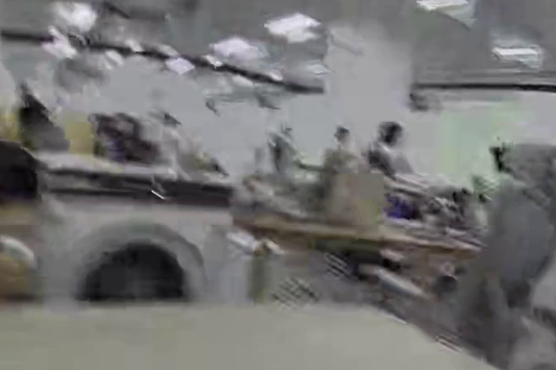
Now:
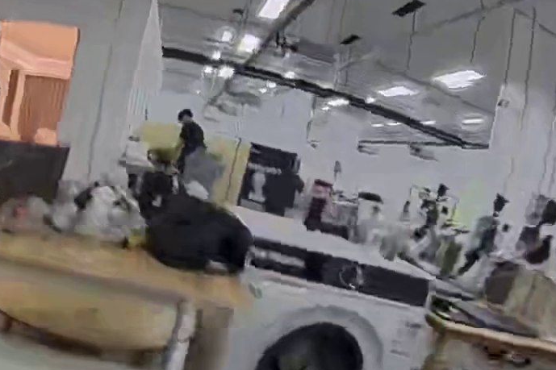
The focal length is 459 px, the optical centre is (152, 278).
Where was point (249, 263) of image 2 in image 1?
[45, 189]
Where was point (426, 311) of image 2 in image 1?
[233, 214]
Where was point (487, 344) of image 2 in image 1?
[314, 243]
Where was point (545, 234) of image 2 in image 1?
[384, 152]
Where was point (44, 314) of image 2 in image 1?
out of view
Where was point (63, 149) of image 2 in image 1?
out of view
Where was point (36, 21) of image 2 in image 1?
out of view
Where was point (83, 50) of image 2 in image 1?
out of view
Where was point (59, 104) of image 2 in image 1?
out of view
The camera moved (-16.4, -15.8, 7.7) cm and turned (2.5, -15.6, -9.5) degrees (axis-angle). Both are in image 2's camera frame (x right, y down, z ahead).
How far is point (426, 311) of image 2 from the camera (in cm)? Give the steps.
In image 1: (233, 214)
Lens distortion: too large to triangulate
Depth by eye ≈ 121.3 cm
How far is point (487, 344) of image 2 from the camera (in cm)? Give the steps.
In image 1: (314, 243)
Lens distortion: too large to triangulate
Depth by eye ≈ 120.1 cm
